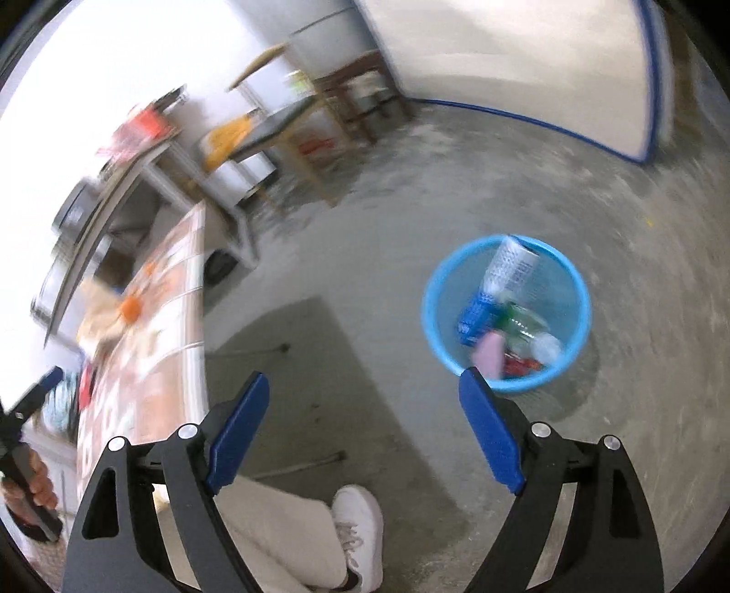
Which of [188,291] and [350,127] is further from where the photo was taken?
[350,127]

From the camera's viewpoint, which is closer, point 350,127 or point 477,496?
point 477,496

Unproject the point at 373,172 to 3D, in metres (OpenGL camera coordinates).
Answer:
(0.052, 0.555, -1.131)

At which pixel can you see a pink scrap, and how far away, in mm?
(488, 361), 398 mm

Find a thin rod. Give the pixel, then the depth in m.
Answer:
(260, 351), 0.895 m

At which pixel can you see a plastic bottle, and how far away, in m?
(529,329), 0.396 m

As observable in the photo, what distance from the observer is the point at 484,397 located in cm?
8.6

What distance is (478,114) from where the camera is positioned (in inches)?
40.01

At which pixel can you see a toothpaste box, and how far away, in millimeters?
(507,269), 388 millimeters

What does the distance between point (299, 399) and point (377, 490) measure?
1.081 ft

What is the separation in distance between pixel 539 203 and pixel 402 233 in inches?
17.18

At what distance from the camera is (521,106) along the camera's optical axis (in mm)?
799

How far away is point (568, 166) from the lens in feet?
2.13

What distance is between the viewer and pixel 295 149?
0.92 metres

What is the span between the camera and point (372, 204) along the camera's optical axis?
3.314 feet

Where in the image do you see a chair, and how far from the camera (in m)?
[283,114], 0.946 m

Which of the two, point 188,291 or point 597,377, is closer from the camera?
point 188,291

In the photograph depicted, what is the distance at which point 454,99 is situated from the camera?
3.596 feet

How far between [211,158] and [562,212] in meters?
1.99

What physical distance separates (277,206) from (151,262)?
3.004 ft

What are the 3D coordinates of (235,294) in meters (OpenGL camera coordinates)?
(-0.567, 0.031, -1.182)

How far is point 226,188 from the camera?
5.090 ft
